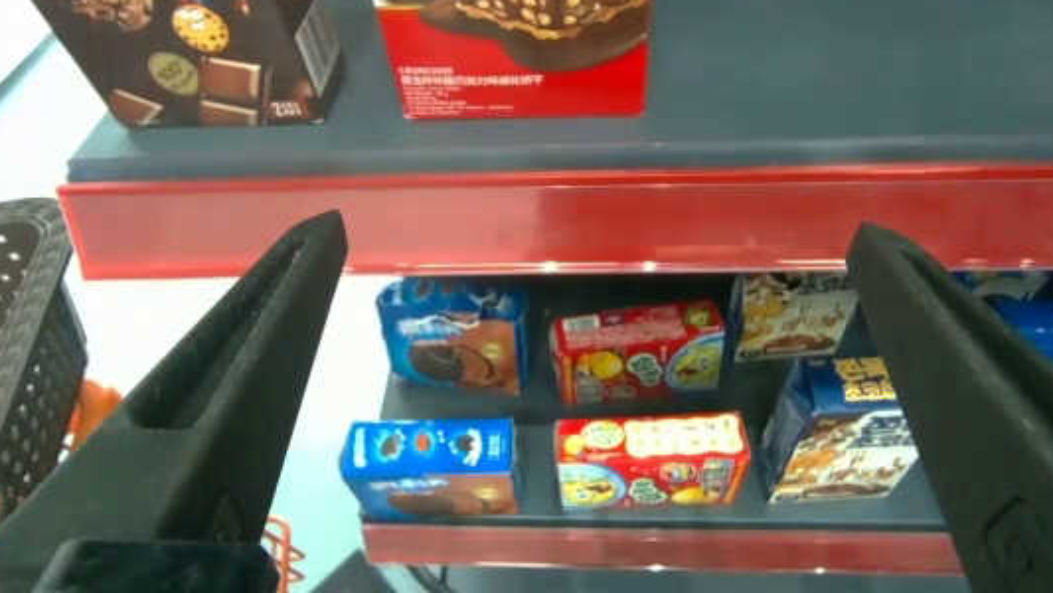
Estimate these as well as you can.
Input: Measure the red waffle box at x=645, y=350 for me, longest side. Reply in plain English.
Output: Roughly 14.8 cm.
